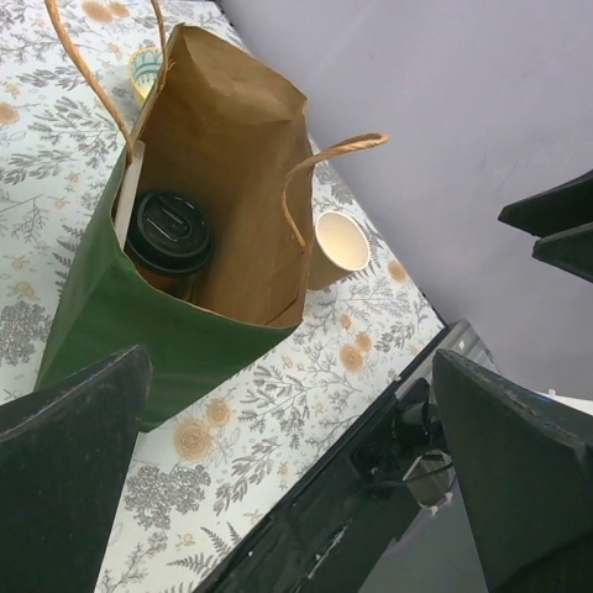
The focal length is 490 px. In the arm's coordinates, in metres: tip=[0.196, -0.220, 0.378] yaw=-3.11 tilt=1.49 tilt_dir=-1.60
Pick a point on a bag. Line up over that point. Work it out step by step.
Bag: at (220, 129)
Where the gripper would land: (46, 524)
Offset right in the image ≈ 0.019 m
Offset up in the image ≈ 0.282 m
Image right, in the arm's axes = (cos(yaw), sin(yaw)) = (cos(-3.11), sin(-3.11)) = (-1.000, -0.032)
Image up, in the arm's axes = (-sin(yaw), cos(yaw)) = (0.032, -1.000)
Move = offset right × image right + offset up × image up = 0.019 × (-1.000, -0.032) + 0.282 × (0.032, -1.000) = (-0.010, -0.283) m
New position = tip + move = (0.196, -0.220) + (-0.010, -0.283) = (0.186, -0.503) m
Distance to move = √((-0.010)² + (-0.283)²) = 0.283 m
Lined up already (within 0.02 m)? 0.283 ≥ 0.02, so no
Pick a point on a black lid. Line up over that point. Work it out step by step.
Black lid: at (171, 235)
Where the gripper would land: (46, 524)
Offset right in the image ≈ 0.018 m
Offset up in the image ≈ 0.222 m
Image right, in the arm's axes = (cos(yaw), sin(yaw)) = (cos(-3.11), sin(-3.11)) = (-1.000, -0.032)
Image up, in the arm's axes = (-sin(yaw), cos(yaw)) = (0.032, -1.000)
Move = offset right × image right + offset up × image up = 0.018 × (-1.000, -0.032) + 0.222 × (0.032, -1.000) = (-0.011, -0.223) m
New position = tip + move = (0.196, -0.220) + (-0.011, -0.223) = (0.185, -0.443) m
Distance to move = √((-0.011)² + (-0.223)²) = 0.223 m
Lined up already (within 0.02 m)? 0.223 ≥ 0.02, so no
